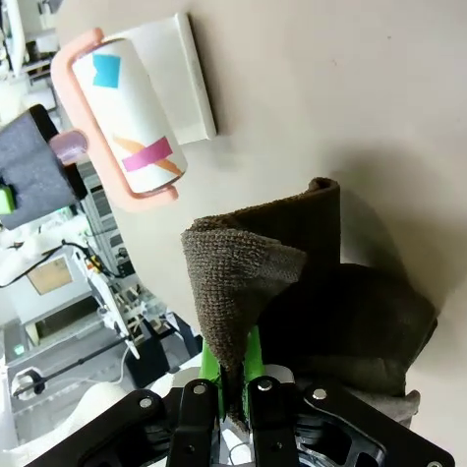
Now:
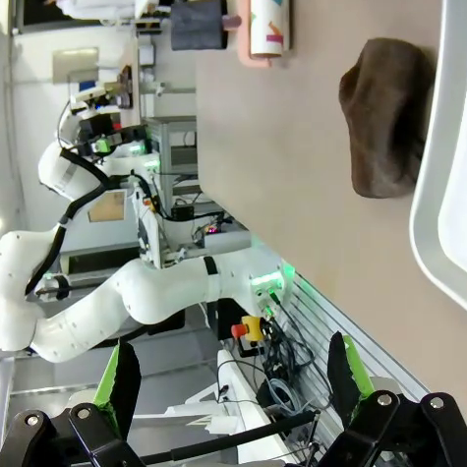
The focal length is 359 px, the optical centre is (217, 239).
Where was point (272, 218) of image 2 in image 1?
hidden
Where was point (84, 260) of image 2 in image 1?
[50, 320]
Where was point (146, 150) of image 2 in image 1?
[72, 214]
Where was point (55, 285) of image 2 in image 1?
[29, 380]
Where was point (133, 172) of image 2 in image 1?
[64, 242]
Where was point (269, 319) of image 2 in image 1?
hidden
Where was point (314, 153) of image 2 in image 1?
hidden
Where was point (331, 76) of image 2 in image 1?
hidden
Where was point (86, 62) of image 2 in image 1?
out of view
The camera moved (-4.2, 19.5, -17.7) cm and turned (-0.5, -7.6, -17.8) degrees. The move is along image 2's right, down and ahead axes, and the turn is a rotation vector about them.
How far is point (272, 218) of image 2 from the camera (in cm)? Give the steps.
Match in image 1: hidden, so can't triangulate
Depth by eye ≈ 60.5 cm
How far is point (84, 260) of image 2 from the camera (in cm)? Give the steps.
Match in image 1: (50, 320)
Lens distortion: too large to triangulate
Depth by eye ≈ 639.4 cm
